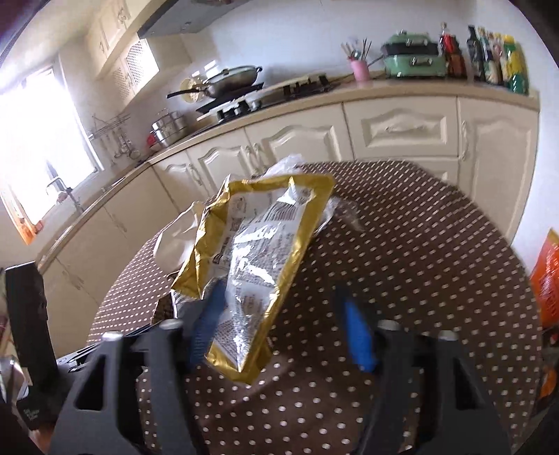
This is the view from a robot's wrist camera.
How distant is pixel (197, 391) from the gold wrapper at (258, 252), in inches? 5.0
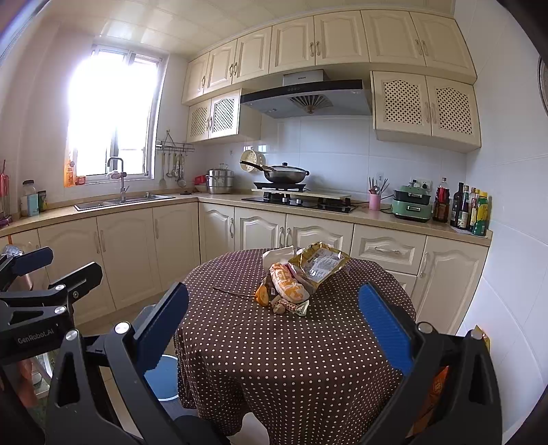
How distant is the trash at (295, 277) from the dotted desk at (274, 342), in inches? 7.2
